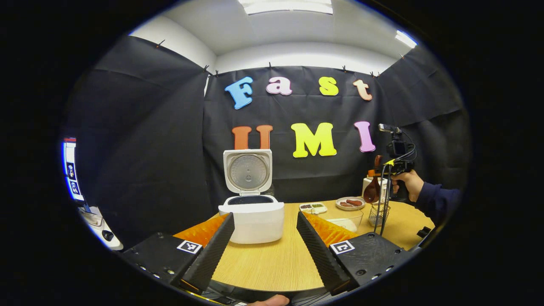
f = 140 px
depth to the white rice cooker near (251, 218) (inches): 14.2
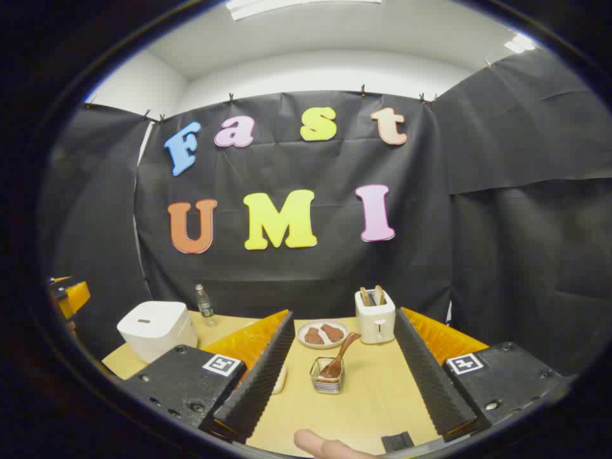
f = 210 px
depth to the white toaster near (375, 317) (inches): 22.8
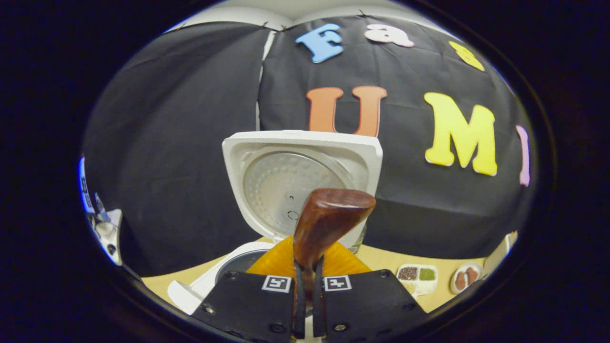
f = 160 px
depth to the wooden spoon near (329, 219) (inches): 2.8
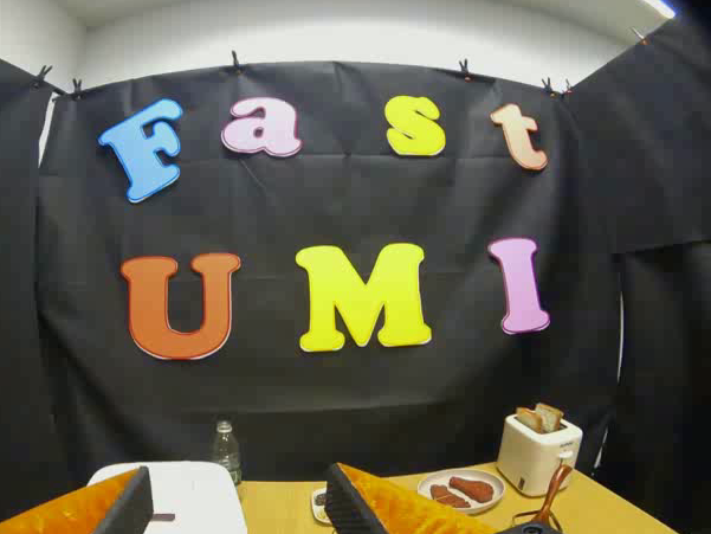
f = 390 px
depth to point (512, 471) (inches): 26.0
